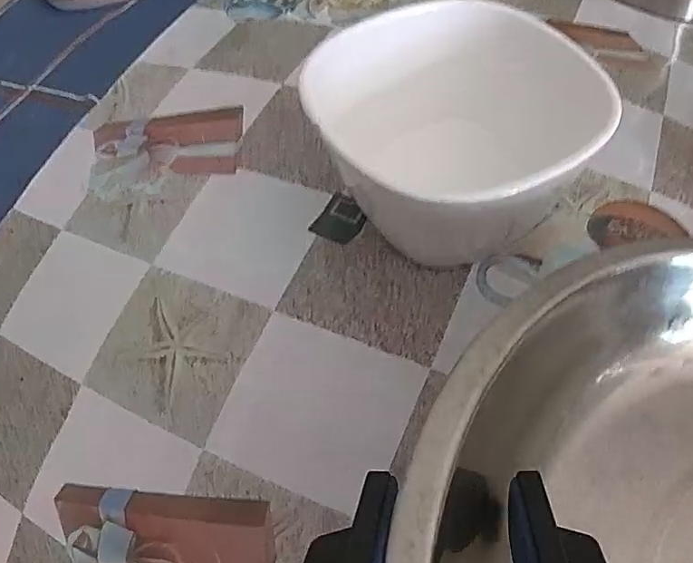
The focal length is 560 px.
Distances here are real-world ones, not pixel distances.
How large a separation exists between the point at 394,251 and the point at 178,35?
230 mm

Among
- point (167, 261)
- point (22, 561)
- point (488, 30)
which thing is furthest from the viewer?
point (167, 261)

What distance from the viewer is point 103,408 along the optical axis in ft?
0.680

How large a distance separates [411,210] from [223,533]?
127 mm

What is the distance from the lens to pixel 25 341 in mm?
229

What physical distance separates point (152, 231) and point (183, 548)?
141mm

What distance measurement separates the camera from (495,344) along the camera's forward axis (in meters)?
0.122

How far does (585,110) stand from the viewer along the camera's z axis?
189 millimetres

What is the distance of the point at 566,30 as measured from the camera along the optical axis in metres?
0.303

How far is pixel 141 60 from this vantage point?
32.7 cm

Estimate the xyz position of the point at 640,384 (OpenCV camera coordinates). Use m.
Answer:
(0.087, 0.030, 0.146)

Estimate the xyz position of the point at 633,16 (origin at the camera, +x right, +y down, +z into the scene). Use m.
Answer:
(0.184, -0.188, 0.312)

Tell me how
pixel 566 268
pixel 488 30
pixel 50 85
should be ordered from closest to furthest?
pixel 566 268 → pixel 488 30 → pixel 50 85

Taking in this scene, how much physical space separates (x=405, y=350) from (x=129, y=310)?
120 millimetres

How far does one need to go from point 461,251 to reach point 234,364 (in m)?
0.096

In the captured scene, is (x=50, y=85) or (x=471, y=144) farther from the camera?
(x=50, y=85)

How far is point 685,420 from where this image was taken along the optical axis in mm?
138

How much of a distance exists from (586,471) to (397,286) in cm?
11.0

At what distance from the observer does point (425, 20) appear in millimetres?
219

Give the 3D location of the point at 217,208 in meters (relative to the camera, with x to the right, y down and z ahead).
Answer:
(-0.060, -0.034, 0.252)

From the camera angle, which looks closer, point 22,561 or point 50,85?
point 22,561

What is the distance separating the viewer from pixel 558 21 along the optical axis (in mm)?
308

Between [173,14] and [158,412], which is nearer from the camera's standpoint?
[158,412]
